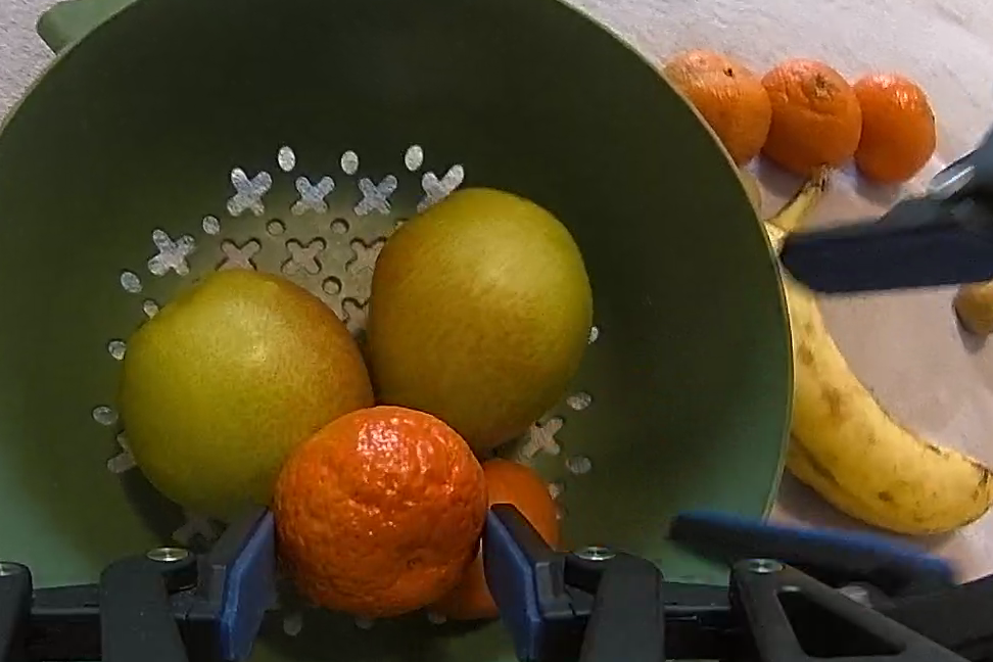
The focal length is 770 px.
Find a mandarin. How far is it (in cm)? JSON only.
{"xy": [381, 501], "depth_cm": 14.5}
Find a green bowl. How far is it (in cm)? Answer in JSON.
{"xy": [268, 109], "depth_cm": 22.3}
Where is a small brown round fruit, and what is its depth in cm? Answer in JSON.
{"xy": [983, 308], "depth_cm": 25.3}
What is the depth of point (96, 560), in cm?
16.2
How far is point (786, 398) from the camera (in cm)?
16.5
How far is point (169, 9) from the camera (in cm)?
17.4
